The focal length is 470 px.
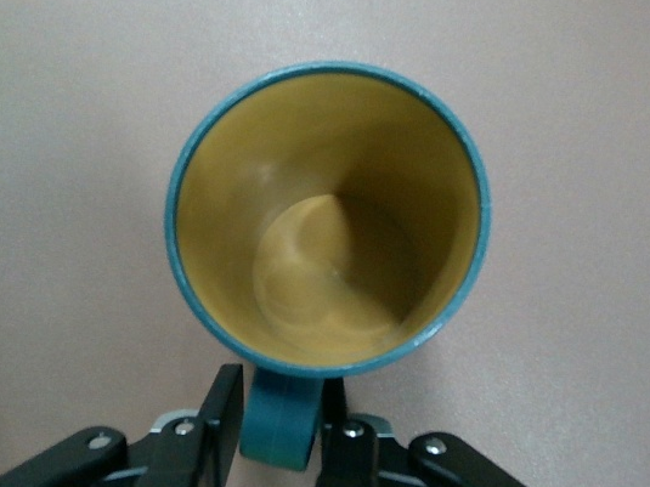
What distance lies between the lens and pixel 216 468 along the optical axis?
125 millimetres

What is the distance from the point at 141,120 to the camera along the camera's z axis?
0.752 ft

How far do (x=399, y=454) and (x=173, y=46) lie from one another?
21.9 centimetres

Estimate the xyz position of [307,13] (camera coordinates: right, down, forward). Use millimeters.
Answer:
(-9, -119, 240)

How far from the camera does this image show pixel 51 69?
0.782 feet

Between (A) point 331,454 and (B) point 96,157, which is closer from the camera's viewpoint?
(A) point 331,454

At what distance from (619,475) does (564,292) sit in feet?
0.235

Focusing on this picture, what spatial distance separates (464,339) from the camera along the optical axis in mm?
200

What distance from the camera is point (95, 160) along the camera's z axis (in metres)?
0.225

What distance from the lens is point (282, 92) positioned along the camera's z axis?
0.130 metres

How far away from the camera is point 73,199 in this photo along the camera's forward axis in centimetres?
22.1

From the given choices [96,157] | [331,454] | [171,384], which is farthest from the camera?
[96,157]

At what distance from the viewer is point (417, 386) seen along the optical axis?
19.6 cm

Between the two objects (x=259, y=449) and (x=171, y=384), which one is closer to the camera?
(x=259, y=449)

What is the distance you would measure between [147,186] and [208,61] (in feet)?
0.236

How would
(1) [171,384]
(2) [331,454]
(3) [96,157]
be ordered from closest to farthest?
(2) [331,454], (1) [171,384], (3) [96,157]

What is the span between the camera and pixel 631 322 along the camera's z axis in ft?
0.652

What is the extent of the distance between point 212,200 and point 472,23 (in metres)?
0.174

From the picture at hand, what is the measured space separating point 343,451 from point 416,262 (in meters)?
0.109

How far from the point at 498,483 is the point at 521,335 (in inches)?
4.37

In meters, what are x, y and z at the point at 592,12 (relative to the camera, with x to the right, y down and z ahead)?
(0.133, -0.115, 0.234)

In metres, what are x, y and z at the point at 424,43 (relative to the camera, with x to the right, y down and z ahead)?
(0.050, -0.100, 0.233)

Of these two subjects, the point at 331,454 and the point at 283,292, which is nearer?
the point at 331,454
